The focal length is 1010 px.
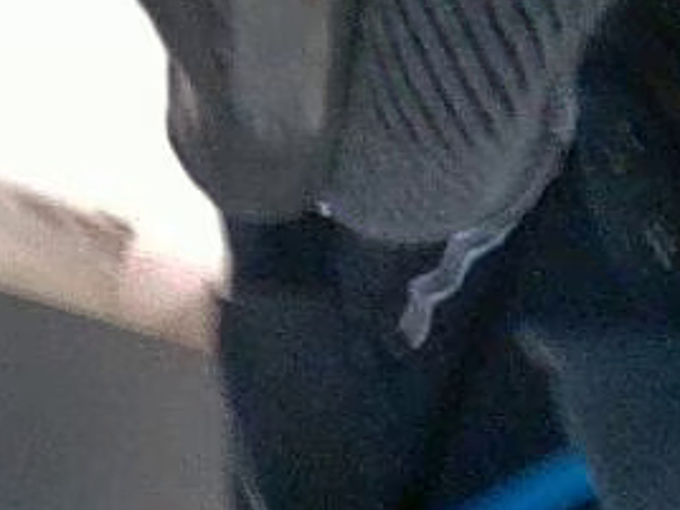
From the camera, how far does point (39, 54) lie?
0.904m

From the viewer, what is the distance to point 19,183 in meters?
1.003

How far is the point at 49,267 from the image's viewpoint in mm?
1078

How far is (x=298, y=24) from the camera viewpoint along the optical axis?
7.6cm

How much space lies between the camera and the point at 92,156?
3.220ft

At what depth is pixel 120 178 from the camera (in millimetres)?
1001

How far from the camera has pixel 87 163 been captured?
0.986 m
